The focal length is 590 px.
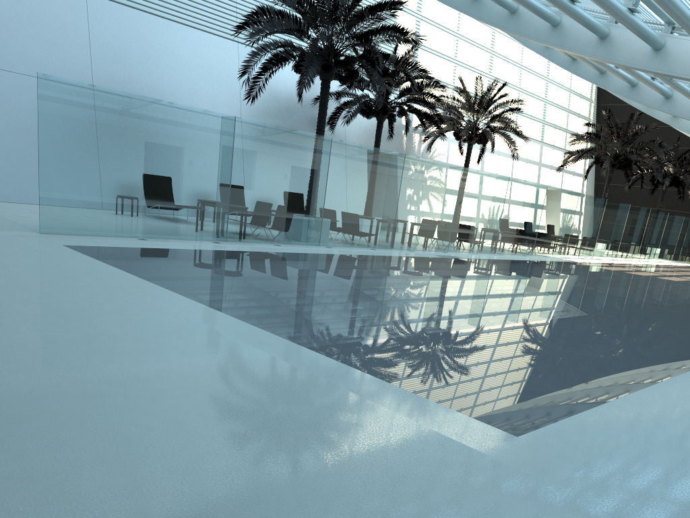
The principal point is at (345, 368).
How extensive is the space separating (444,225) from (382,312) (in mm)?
11627

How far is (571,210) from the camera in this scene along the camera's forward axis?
79.8 feet

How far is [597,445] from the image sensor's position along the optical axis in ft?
13.7

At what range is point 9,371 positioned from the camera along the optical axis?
3967 millimetres

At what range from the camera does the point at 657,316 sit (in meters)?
11.3

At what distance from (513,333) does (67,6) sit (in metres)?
15.7

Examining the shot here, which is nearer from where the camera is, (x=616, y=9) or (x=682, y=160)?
(x=616, y=9)

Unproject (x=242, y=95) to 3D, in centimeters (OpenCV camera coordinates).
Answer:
(-349, -927, 1996)

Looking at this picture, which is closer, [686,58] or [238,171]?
[686,58]

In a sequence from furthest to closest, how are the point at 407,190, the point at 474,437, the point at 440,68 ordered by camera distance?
the point at 440,68 > the point at 407,190 > the point at 474,437

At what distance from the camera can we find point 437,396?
15.8ft

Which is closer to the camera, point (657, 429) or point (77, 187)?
point (657, 429)

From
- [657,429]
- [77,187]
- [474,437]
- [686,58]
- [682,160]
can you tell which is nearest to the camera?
[474,437]

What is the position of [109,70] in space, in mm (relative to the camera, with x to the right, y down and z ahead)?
(-6734, -8512, 16799)

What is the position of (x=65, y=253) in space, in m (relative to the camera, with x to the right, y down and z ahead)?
(-4.32, -1.77, 9.06)

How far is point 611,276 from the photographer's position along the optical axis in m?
19.2

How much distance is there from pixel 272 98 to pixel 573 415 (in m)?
19.4

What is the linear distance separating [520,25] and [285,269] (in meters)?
6.21

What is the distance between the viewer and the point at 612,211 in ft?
88.9

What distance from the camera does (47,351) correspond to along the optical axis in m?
4.47

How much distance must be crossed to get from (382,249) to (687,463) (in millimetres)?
13325

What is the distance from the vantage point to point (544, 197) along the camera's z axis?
2246cm

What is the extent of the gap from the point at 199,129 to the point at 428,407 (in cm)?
982
